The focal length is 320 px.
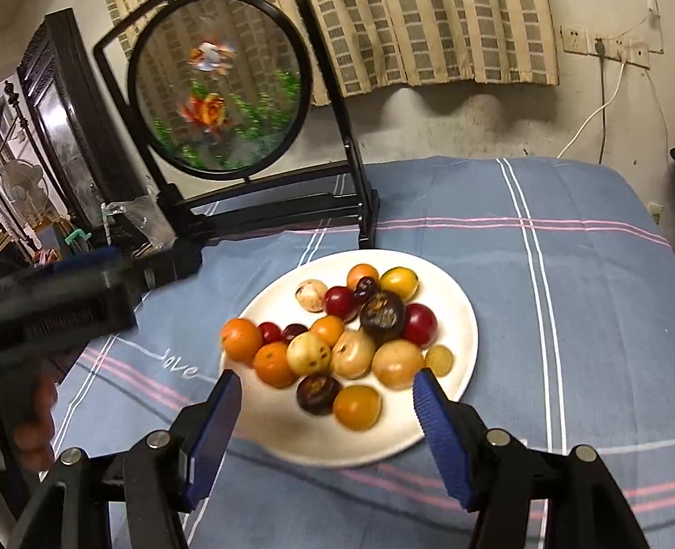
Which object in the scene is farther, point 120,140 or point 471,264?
point 120,140

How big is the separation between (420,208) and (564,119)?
2.507ft

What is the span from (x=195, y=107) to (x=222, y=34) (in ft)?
0.395

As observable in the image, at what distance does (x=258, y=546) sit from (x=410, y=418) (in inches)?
6.81

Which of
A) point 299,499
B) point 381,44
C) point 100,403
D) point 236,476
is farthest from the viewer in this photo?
point 381,44

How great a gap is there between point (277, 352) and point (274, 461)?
10.5 centimetres

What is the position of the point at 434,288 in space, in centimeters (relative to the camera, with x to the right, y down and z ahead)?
(10.2, 1.4, 32.9)

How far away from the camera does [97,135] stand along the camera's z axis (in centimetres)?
110.9

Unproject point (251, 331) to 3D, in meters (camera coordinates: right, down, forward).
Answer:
(-0.085, 0.056, 0.307)

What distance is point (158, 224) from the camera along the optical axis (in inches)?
44.49

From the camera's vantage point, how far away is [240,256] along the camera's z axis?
1.684ft

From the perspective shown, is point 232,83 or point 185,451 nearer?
point 185,451

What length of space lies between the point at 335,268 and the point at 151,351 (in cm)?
28.9

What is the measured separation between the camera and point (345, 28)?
2.252ft

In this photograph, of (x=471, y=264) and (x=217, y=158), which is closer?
(x=471, y=264)

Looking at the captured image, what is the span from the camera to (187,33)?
0.309 m

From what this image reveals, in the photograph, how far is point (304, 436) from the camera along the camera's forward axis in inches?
10.03

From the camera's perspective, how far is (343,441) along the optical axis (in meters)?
0.244

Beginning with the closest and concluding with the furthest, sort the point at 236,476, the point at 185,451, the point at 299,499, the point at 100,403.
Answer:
the point at 185,451 < the point at 299,499 < the point at 236,476 < the point at 100,403

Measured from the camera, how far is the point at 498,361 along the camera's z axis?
10.24 inches

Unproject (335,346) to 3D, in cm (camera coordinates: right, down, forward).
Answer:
(-0.2, 6.7, 29.5)

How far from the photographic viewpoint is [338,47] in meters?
0.731

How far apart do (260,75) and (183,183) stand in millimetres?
1195
